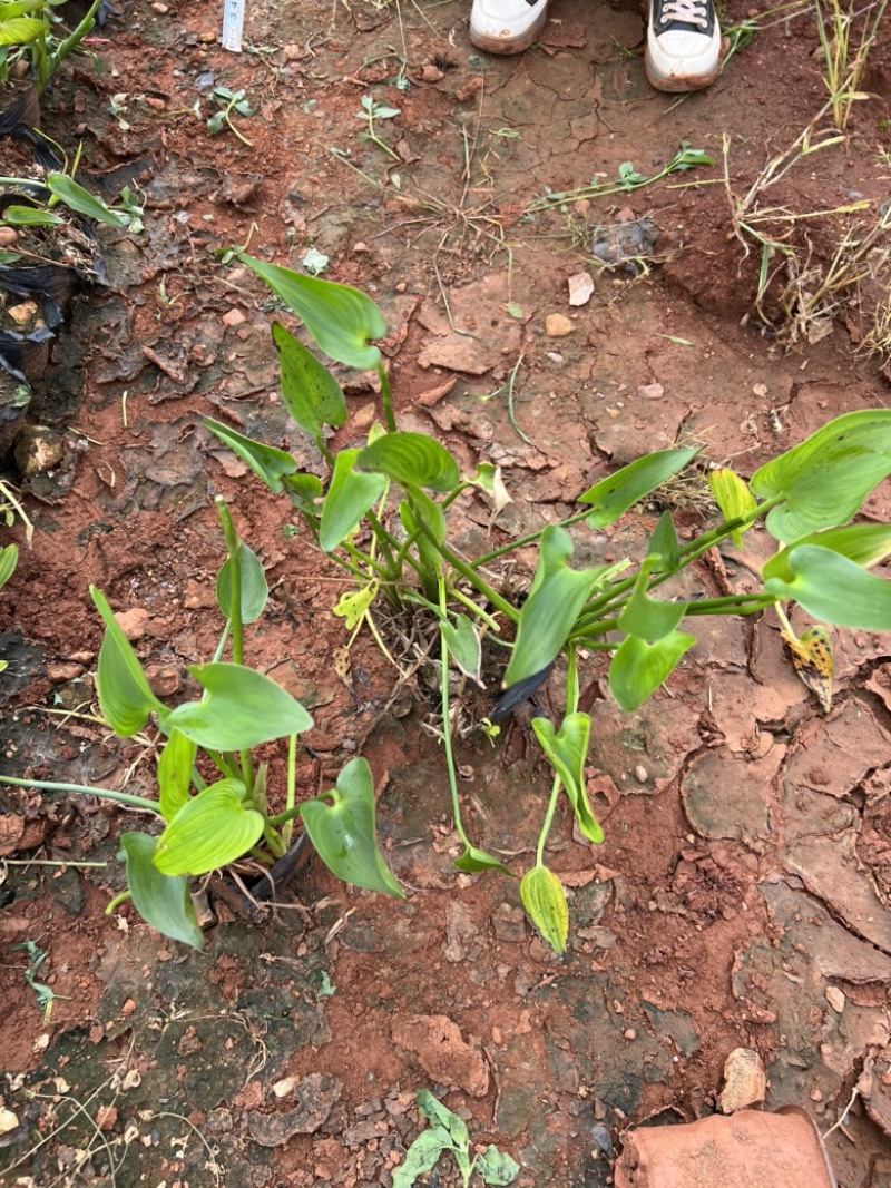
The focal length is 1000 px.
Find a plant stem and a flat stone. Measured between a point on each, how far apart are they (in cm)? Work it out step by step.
Plant stem: pixel (235, 615), depth: about 75.9 cm
Flat stone: pixel (443, 1051), depth: about 83.4 cm
Gap in the image plane: about 40.0 cm
Depth gap = 83.4 - 75.9 = 7.5 cm
Straight-line distance = sqrt(gap in the image plane^2 + depth gap^2) = sqrt(40.0^2 + 7.5^2) = 40.7 cm
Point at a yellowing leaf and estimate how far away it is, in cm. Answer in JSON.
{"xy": [547, 905], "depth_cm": 74.0}
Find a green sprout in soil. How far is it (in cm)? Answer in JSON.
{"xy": [623, 180], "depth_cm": 130.2}
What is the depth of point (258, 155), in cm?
129.1
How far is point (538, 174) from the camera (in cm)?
132.3
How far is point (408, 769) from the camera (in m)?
0.940
